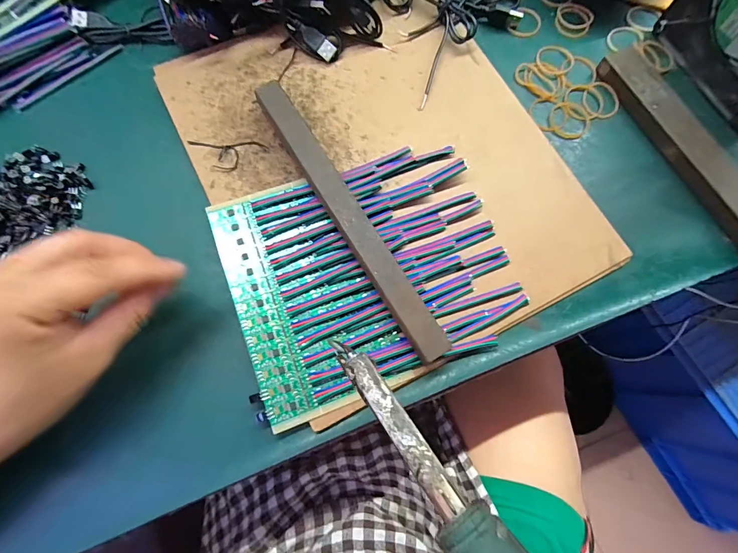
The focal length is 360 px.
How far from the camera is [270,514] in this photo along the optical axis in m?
0.34

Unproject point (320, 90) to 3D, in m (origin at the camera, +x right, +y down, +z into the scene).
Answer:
(-0.041, -0.155, 0.303)

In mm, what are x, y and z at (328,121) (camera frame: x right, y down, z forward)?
(-33, -125, 295)

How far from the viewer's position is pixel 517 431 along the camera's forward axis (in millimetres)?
376

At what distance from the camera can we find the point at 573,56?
1.048 ft

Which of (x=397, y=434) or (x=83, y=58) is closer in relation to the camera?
(x=397, y=434)

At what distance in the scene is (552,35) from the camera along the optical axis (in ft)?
1.08

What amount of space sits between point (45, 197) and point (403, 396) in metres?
0.30

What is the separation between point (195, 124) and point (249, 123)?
43 millimetres

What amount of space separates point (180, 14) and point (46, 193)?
0.559ft

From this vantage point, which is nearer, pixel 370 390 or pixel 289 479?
pixel 370 390

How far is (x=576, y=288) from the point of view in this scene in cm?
26.4

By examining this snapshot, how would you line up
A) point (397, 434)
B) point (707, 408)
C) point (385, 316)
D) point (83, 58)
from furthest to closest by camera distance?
point (707, 408) → point (83, 58) → point (385, 316) → point (397, 434)

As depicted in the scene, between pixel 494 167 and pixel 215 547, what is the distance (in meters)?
0.45

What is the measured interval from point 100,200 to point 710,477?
119.8 cm

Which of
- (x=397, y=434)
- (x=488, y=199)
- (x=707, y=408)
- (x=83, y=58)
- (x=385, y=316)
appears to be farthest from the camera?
(x=707, y=408)

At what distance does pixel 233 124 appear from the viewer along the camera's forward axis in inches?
11.55

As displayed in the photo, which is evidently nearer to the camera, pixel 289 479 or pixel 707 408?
pixel 289 479

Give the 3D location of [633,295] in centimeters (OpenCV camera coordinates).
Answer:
(19.2, 1.4, 26.4)

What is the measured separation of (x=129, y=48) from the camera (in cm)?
31.7

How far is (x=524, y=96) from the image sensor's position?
30.8 centimetres

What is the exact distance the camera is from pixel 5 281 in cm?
16.0

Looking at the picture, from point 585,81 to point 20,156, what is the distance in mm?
466
